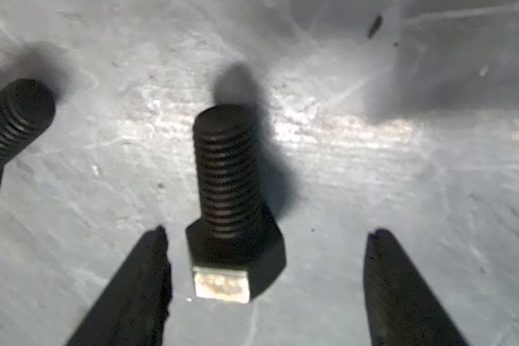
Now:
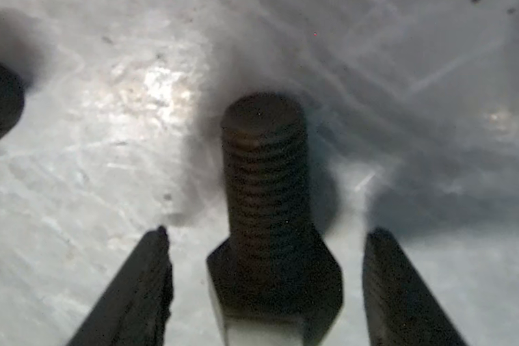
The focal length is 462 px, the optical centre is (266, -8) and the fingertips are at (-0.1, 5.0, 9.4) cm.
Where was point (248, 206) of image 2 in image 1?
[212, 185]
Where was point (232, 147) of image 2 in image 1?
[201, 143]
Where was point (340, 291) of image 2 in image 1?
[284, 255]
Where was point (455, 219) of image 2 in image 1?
[375, 203]
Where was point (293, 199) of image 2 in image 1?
[242, 180]
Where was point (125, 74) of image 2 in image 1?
[128, 90]
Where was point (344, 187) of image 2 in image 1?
[290, 177]
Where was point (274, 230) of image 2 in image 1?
[229, 205]
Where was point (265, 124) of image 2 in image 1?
[222, 125]
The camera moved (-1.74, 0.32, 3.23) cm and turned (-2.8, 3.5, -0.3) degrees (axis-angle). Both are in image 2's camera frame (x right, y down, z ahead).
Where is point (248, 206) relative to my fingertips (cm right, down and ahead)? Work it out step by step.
Match in image 1: (212, 185)
Lens distortion: small
With the camera's turn undone = (212, 185) rotated by (2.8, -3.5, 0.3) degrees = (184, 160)
Shift in x = 184 − 248 = -64 px
Pixels from centre = 184 − 266 = -82 px
Depth = (focal length × move right − pixels from centre × move ahead) / shift = (462 × (-1.74) − (-82) × 3.23) / (-64) = (-803.88 − (-264.86)) / (-64) = -539.02 / (-64) = 8.4 cm
Right of the camera ≈ -0.3 cm
Down from the camera ≈ 3.7 cm
From the fingertips = (right, down, depth) − fingertips = (-0.3, 3.7, 8.4) − (-0.1, 5.0, 9.4) = (-0.2, -1.3, -1.0) cm
Is that point where the fingertips would close? maybe
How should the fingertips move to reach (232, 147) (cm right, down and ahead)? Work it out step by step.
Match in image 1: (201, 143)
Lens distortion: small
With the camera's turn undone = (201, 143) rotated by (2.8, -3.5, 0.3) degrees = (172, 119)
Shift in x = 172 − 232 = -60 px
Pixels from centre = 172 − 266 = -94 px
Depth = (focal length × move right − pixels from centre × move ahead) / shift = (462 × (-1.74) − (-94) × 3.23) / (-60) = (-803.88 − (-303.62)) / (-60) = -500.26 / (-60) = 8.3 cm
Right of the camera ≈ -0.6 cm
Down from the camera ≈ 2.6 cm
From the fingertips = (right, down, depth) − fingertips = (-0.6, 2.6, 8.3) − (-0.1, 5.0, 9.4) = (-0.5, -2.4, -1.1) cm
Is that point where the fingertips would close? no
